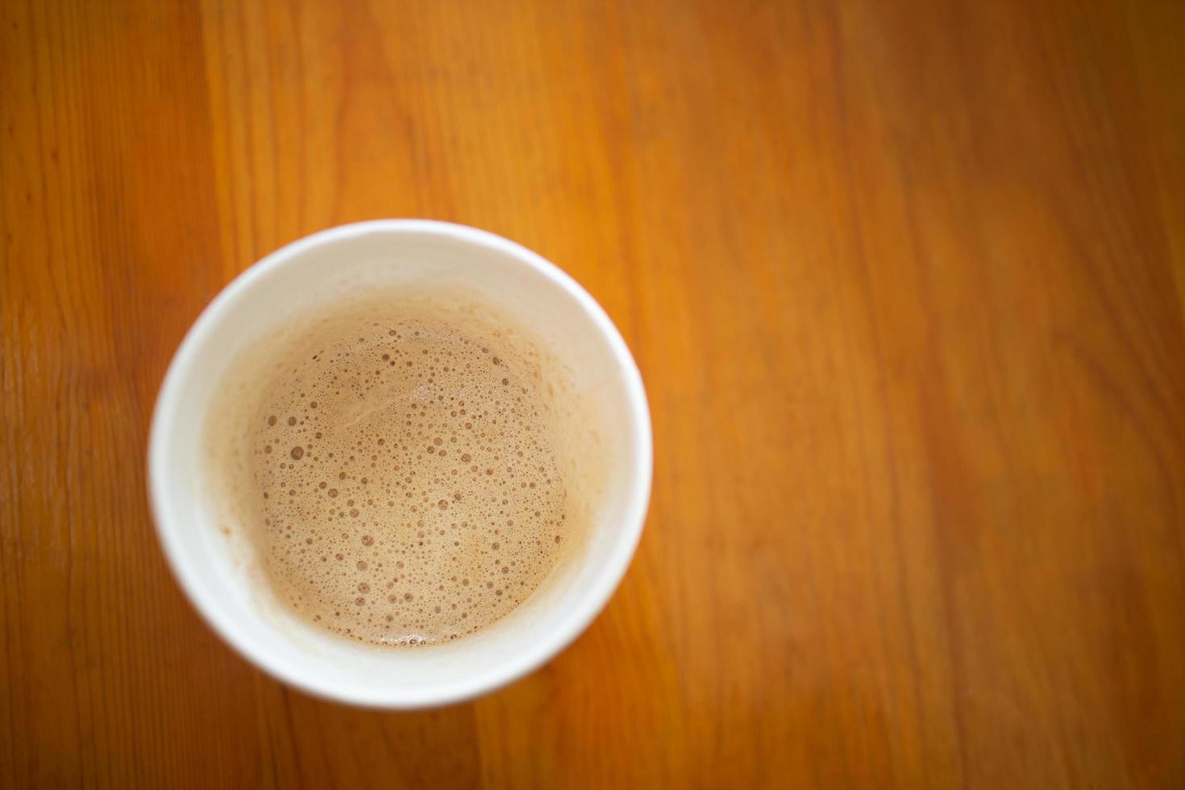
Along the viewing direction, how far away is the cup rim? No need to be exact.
The camera is 17cm from the cup rim.
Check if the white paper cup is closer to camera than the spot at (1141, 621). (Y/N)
Y
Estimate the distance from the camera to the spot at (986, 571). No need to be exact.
About 24cm.
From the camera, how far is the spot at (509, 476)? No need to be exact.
22cm.
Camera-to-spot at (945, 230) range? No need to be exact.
24cm from the camera.
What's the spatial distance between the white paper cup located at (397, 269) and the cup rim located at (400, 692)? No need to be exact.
7cm or so.
